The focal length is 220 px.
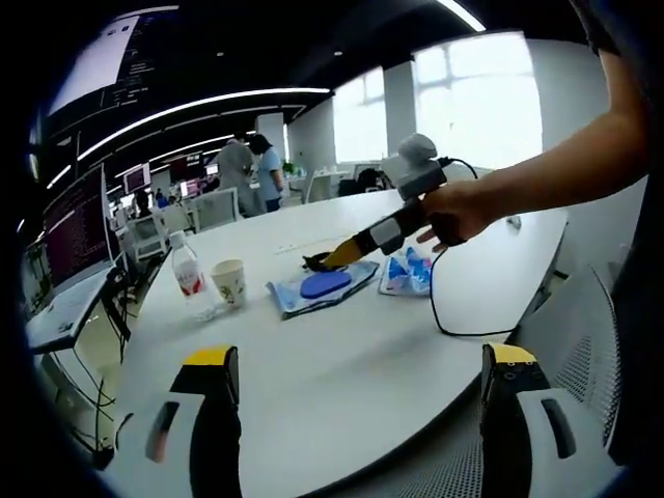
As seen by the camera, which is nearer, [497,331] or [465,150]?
[497,331]

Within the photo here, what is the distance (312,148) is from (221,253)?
5495 millimetres

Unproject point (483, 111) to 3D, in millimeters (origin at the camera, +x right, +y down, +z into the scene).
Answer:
(1521, -1685, 1808)

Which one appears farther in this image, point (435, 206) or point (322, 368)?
point (322, 368)

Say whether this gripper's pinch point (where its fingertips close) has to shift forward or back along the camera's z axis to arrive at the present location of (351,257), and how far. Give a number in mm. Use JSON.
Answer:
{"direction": "forward", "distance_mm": 136}

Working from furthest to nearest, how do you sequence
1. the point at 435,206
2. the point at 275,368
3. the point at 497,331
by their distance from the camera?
the point at 497,331, the point at 275,368, the point at 435,206

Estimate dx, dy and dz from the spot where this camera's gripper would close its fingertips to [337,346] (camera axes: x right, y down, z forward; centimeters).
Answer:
(-2.0, 7.9, 17.5)

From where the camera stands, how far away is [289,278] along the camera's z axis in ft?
1.53

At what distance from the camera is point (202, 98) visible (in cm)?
247.2

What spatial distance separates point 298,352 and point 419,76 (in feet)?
11.53

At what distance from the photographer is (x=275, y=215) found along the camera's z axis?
3.508ft

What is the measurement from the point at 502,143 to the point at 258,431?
2817 millimetres

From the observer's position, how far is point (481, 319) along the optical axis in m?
0.31

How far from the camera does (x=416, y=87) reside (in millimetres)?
2366

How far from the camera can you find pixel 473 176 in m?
2.24

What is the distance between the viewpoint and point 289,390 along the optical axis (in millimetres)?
229

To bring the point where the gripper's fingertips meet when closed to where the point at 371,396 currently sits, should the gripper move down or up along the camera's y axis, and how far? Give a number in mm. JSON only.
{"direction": "down", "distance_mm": 114}

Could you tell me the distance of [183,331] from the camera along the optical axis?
0.31m

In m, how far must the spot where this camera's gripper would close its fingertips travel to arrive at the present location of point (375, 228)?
0.15

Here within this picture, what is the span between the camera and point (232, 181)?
2.37 metres

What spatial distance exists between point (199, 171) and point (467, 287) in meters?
3.59

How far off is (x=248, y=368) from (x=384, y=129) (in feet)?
12.58

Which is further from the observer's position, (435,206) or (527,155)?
(527,155)

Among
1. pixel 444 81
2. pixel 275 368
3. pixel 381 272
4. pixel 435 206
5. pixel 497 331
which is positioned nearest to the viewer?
pixel 435 206

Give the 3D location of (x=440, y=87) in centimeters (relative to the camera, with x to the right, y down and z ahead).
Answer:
(115.4, -223.5, 210.8)

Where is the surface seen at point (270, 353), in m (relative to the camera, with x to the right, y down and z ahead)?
(-0.123, 0.143, 0.287)

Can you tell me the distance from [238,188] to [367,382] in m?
2.87
